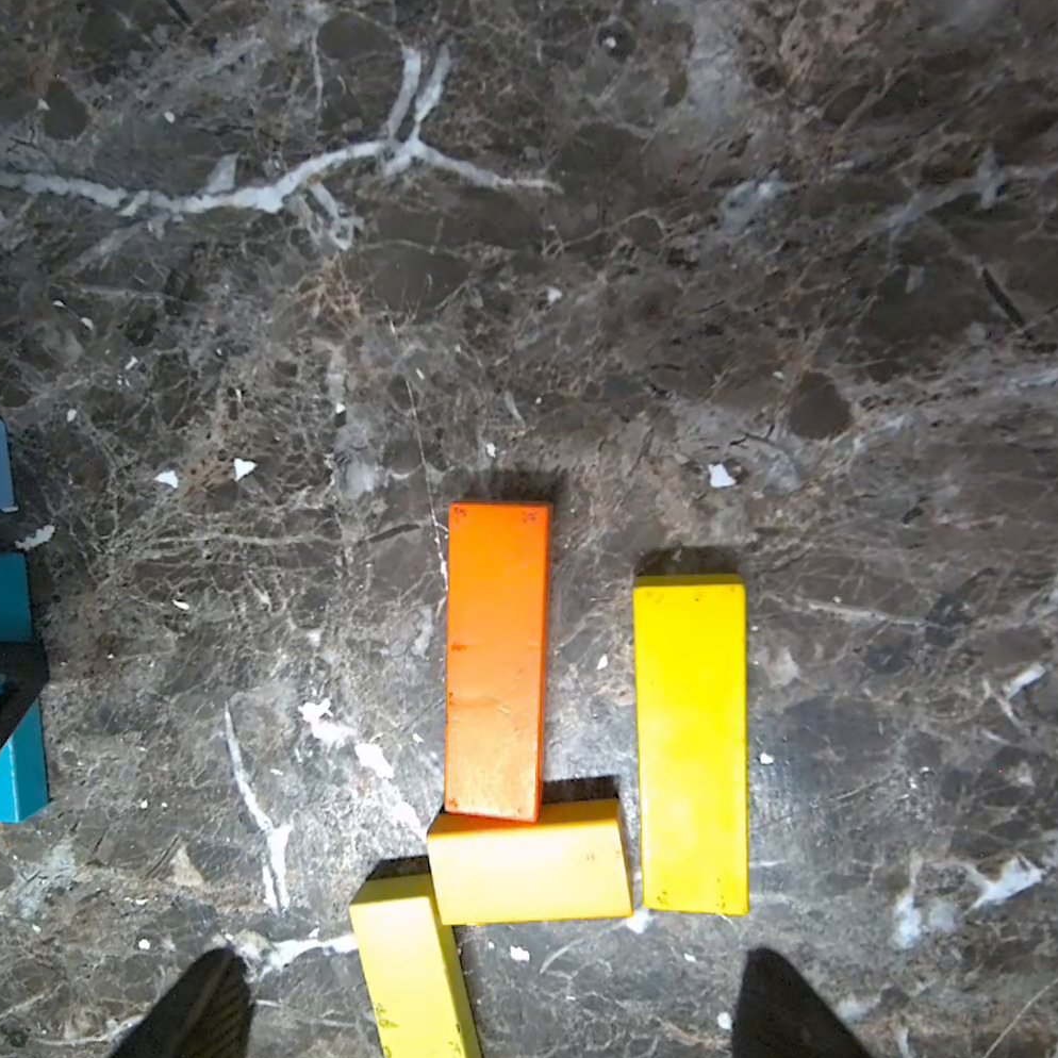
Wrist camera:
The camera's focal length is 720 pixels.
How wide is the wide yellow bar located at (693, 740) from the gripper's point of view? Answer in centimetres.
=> The wide yellow bar located at (693, 740): about 3.0 cm.
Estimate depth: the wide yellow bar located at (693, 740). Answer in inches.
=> Close to 7.9 in.
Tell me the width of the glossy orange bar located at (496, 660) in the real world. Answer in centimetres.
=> I'd say 3.0 cm.
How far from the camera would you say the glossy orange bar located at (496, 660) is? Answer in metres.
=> 0.211 m from the camera.
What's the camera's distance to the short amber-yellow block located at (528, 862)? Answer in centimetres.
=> Its depth is about 21.7 cm.
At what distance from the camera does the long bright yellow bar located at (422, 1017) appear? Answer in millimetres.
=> That's 233 mm.
